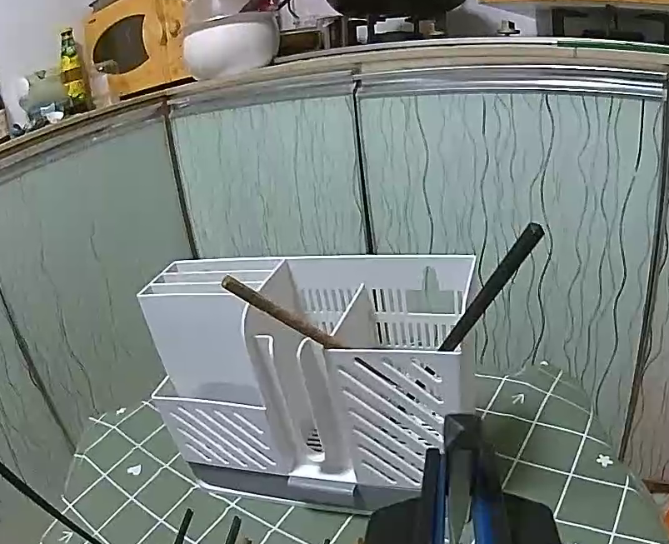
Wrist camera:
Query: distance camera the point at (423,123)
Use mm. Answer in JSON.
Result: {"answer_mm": 715}
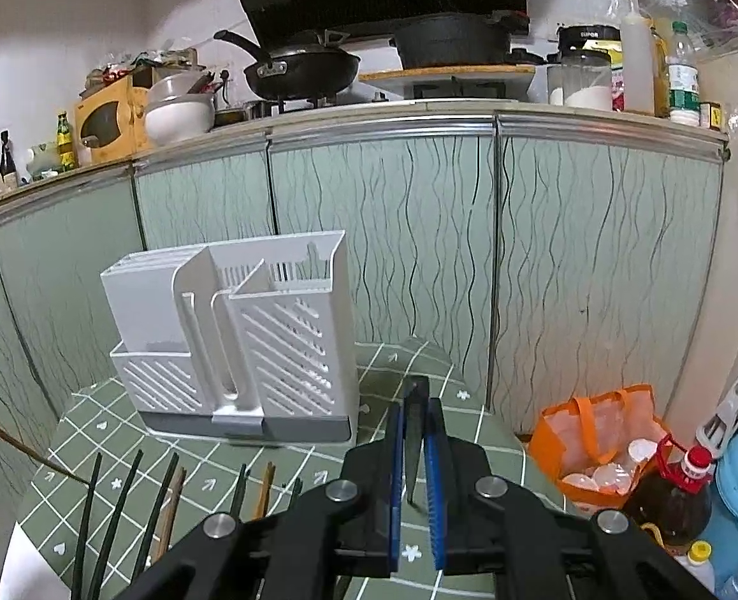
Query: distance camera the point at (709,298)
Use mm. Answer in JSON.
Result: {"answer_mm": 544}
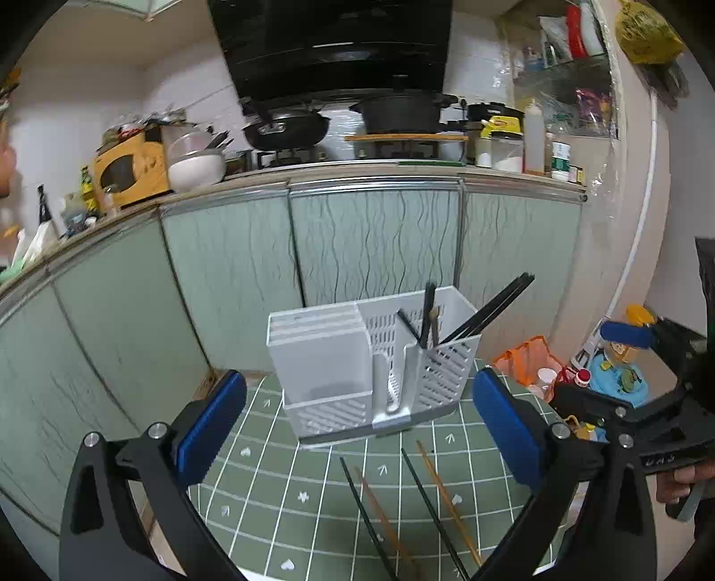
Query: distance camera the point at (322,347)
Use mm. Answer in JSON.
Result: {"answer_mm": 285}
